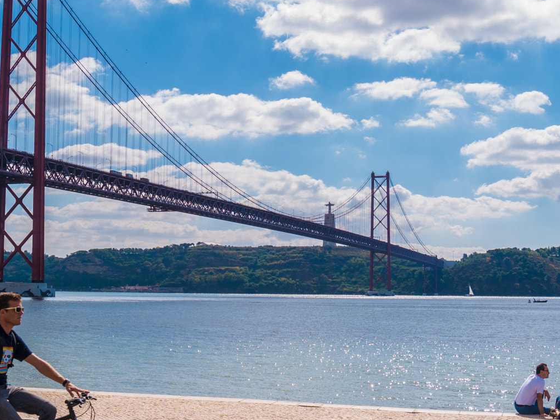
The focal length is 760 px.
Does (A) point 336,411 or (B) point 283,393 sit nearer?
(A) point 336,411

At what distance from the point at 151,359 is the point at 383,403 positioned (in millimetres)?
10889

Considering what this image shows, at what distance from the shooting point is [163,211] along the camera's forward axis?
69501mm

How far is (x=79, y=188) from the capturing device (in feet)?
211

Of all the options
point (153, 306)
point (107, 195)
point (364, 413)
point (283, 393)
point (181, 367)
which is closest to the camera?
point (364, 413)

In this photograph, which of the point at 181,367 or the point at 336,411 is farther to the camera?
the point at 181,367

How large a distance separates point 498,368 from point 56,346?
55.5 ft

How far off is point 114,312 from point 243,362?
124ft

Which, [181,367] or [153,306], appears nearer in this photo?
[181,367]

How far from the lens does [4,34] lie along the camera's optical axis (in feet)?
218

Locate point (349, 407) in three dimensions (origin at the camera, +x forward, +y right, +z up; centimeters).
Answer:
(1173, 105, -304)

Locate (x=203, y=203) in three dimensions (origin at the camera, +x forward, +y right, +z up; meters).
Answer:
(73.56, -7.57, 0.65)

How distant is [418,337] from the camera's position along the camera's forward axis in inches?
1665

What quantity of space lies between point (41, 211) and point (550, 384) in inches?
1838

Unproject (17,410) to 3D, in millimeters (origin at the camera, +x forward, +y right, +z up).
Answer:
(5031, -1813, -1395)

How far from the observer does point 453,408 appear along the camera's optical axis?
17022 millimetres

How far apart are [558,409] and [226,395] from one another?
7753 mm

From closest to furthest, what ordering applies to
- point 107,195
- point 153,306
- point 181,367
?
point 181,367 → point 107,195 → point 153,306

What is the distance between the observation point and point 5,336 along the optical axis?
4.91 metres

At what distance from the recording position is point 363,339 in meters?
40.1

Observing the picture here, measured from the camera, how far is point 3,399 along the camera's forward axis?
190 inches

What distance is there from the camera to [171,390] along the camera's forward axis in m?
18.2

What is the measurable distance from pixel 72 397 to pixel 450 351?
29879mm
